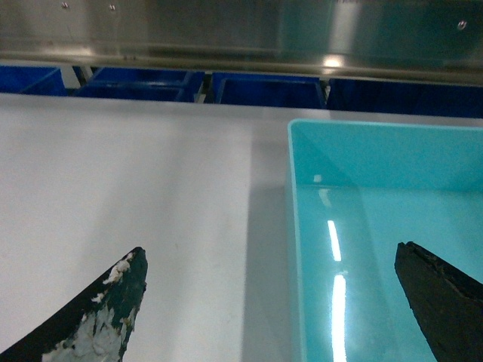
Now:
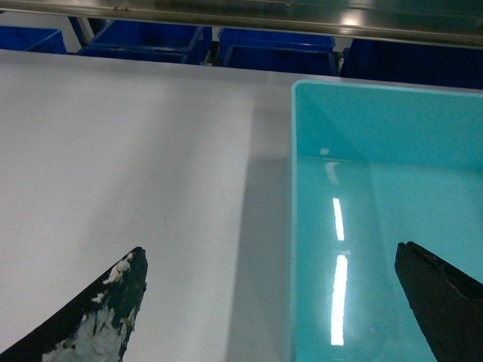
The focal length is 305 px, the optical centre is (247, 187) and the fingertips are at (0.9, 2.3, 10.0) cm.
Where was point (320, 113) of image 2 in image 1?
[314, 147]
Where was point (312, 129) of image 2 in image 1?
[307, 160]
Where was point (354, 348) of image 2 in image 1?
[356, 359]
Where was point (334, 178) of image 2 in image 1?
[328, 203]
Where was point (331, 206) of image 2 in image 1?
[327, 229]
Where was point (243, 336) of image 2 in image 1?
[255, 354]
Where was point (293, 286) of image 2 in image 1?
[301, 303]
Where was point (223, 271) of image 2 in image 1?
[232, 294]
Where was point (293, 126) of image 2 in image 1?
[291, 159]
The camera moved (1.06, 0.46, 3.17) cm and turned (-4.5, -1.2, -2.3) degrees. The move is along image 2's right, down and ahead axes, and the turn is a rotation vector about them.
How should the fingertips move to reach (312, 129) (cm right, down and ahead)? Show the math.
In image 1: (307, 160)
Lens distortion: small
Without the rotation = (307, 160) rotated by (4.5, 1.2, 2.3) degrees = (316, 138)
Shift in y = 138 - 129 = 9 px, too small to triangulate
Depth ~ 31.3 cm
Right of the camera = (x - centre x) * depth / focal length = (312 - 247) * 31.3 / 305 = 6.7 cm
Down from the camera = (y - centre y) * depth / focal length = (129 - 187) * 31.3 / 305 = -6.0 cm
Offset = (right, down, depth) - fingertips = (6.7, -6.0, 31.3) - (0.9, 2.3, 10.0) = (5.8, -8.3, 21.3) cm
Would the fingertips close on that exact spot? no
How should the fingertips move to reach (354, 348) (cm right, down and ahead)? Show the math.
In image 1: (356, 359)
Lens distortion: small
Without the rotation = (356, 359) rotated by (4.5, 1.2, 2.3) degrees = (352, 334)
Shift in y = 334 - 348 = -14 px
Pixels from centre = 334 - 187 = 147 px
Depth = (focal length * move down - pixels from centre * move ahead) / shift = (305 * 0.46 - 147 * 3.17) / (-14) = (140.3 - 465.99) / (-14) = -325.69 / (-14) = 23.3 cm
Right of the camera ~ 8.3 cm
Down from the camera ~ 12.6 cm
Offset = (right, down, depth) - fingertips = (8.3, 12.6, 23.3) - (0.9, 2.3, 10.0) = (7.4, 10.3, 13.3) cm
Would the fingertips close on that exact spot? no
